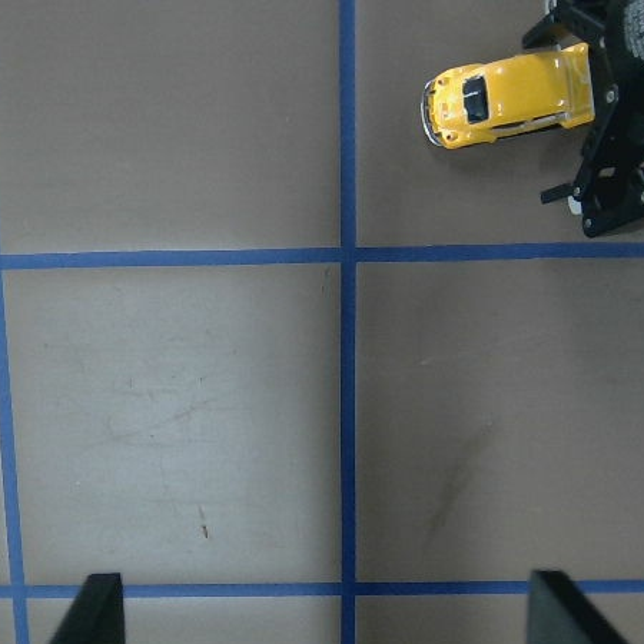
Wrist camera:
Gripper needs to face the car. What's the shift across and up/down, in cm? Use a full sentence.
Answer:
Pointing the fingers straight at the car calls for a shift of 13.3 cm to the right and 18.2 cm up.
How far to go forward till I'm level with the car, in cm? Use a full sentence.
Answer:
Depth-wise, along the approach, the car lies in front of the fingers by 25.1 cm.
